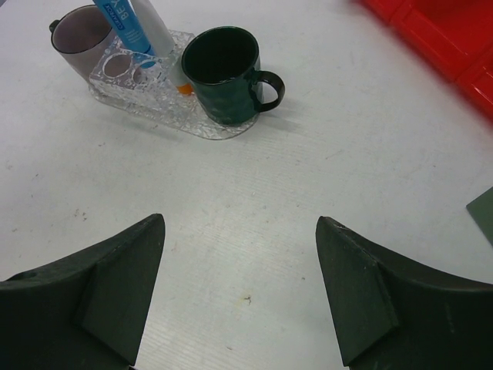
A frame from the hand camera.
[INFO] TCP approach distance the blue tube: 0.280 metres.
[INFO] TCP approach distance the dark green mug: 0.288 metres.
[INFO] TCP approach distance the mauve cup at (82, 34): 0.362 metres.
[INFO] the dark green mug horizontal offset from tool tip: 0.027 metres left.
